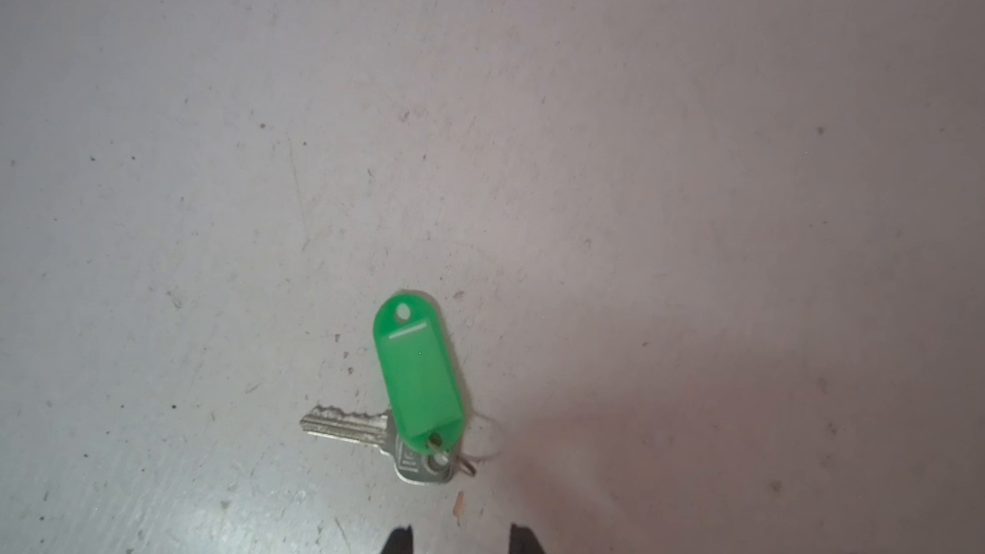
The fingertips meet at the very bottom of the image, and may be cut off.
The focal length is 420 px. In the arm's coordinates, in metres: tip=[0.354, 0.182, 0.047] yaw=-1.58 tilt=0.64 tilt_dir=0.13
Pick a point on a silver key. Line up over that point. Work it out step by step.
Silver key: pixel (356, 428)
Where the gripper would land: (472, 507)
Offset right in the image ~ -0.039 m
Offset up in the image ~ 0.023 m
Image right, in the arm's axes = (cos(yaw), sin(yaw)) = (cos(-1.58), sin(-1.58)) = (-0.009, -1.000)
Image up, in the arm's axes = (-sin(yaw), cos(yaw)) = (1.000, -0.009)
Move = offset right * image right + offset up * image up = -0.039 * (-0.009, -1.000) + 0.023 * (1.000, -0.009) = (0.023, 0.039) m
New position = tip + move = (0.354, 0.182) + (0.023, 0.039) = (0.377, 0.221) m
Distance to move = sqrt(0.023**2 + 0.039**2) = 0.045 m
Lined up before the move (within 0.02 m)? 0.045 >= 0.02, so no
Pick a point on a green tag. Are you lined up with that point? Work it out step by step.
Green tag: pixel (410, 337)
Where the gripper would land: (472, 507)
Offset right in the image ~ -0.020 m
Offset up in the image ~ 0.051 m
Image right, in the arm's axes = (cos(yaw), sin(yaw)) = (cos(-1.58), sin(-1.58)) = (-0.009, -1.000)
Image up, in the arm's axes = (-sin(yaw), cos(yaw)) = (1.000, -0.009)
Move = offset right * image right + offset up * image up = -0.020 * (-0.009, -1.000) + 0.051 * (1.000, -0.009) = (0.051, 0.020) m
New position = tip + move = (0.354, 0.182) + (0.051, 0.020) = (0.405, 0.202) m
Distance to move = sqrt(0.051**2 + 0.020**2) = 0.055 m
Lined up (within 0.02 m)? 0.055 >= 0.02, so no
